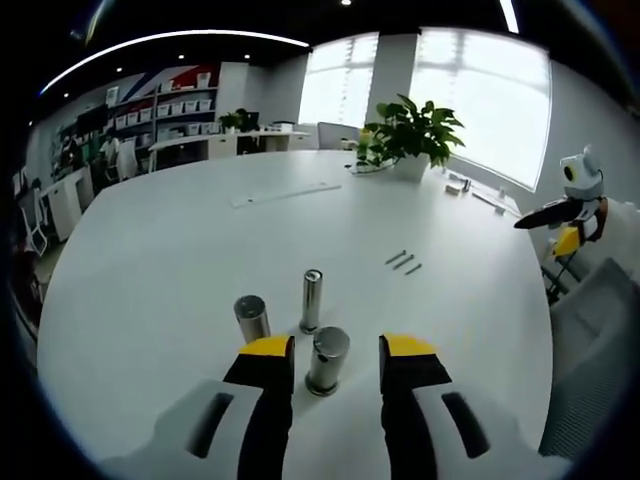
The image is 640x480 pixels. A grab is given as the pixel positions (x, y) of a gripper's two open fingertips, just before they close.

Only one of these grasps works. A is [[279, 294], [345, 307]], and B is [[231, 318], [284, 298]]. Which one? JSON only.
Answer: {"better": "A", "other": "misses"}

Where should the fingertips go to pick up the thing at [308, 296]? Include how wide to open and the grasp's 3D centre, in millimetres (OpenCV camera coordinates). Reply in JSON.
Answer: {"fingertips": [[289, 300], [332, 304]], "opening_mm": 35, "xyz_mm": [-19, 47, 165]}

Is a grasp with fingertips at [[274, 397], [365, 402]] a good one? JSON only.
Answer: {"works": false, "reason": "misses"}

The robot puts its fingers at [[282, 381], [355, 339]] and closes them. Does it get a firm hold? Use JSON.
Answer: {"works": true}

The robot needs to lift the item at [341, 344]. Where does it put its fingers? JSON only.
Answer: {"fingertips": [[293, 357], [356, 372]]}

